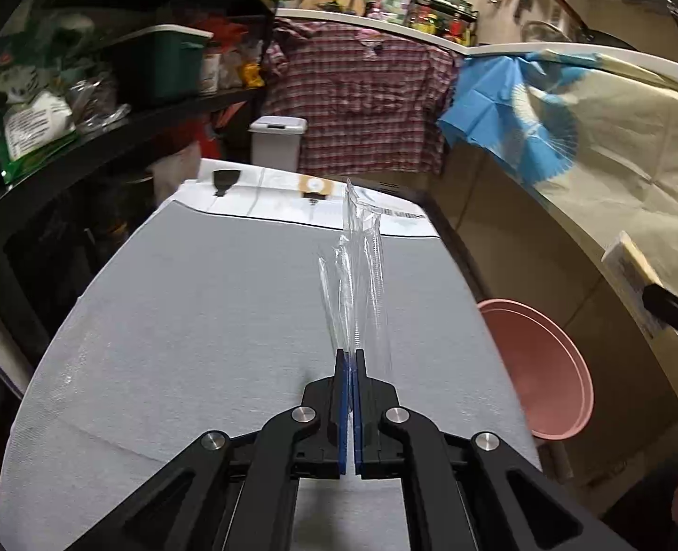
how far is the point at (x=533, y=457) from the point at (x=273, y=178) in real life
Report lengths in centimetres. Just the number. 52.3
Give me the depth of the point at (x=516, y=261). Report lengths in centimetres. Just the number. 65.0
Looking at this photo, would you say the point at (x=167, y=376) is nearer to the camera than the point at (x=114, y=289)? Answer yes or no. Yes.
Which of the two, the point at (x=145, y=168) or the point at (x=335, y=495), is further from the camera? point at (x=145, y=168)
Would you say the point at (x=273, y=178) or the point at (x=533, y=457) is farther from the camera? point at (x=273, y=178)
